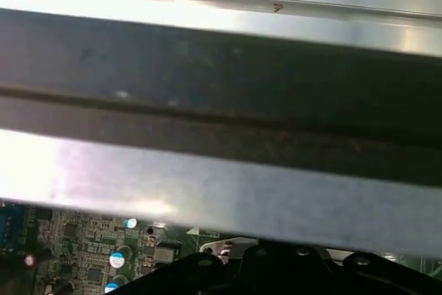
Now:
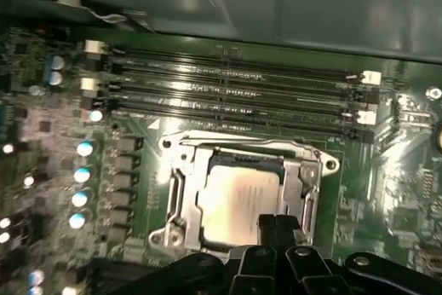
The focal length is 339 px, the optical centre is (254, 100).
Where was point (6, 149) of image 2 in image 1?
[27, 261]
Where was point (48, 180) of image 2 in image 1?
[71, 291]
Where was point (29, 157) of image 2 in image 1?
[51, 265]
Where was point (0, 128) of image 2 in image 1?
[20, 231]
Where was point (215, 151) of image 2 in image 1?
hidden
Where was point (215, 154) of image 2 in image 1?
hidden
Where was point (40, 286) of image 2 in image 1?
out of view
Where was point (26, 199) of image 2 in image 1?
out of view
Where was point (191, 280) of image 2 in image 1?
on the gripper
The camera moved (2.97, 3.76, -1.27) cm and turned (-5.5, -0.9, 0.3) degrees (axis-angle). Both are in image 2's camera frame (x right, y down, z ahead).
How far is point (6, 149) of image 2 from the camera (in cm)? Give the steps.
Match in image 1: (27, 261)
Lens distortion: too large to triangulate
Depth by eye ~ 19.1 cm
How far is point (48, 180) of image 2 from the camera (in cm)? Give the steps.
Match in image 1: (71, 291)
Lens distortion: small
With the camera's turn undone = (71, 291) rotated by (5.5, 0.9, -0.3) degrees = (87, 250)
Parallax in y = 250 - 180 = 70 px
Pixels from centre = 250 - 100 = 150 px
Depth = (focal length * move down - pixels from centre * move ahead) / parallax = (339 * 3.76 - 150 * (-1.27)) / 70 = (1274.64 - (-190.5)) / 70 = 1465.14 / 70 = 20.9 cm
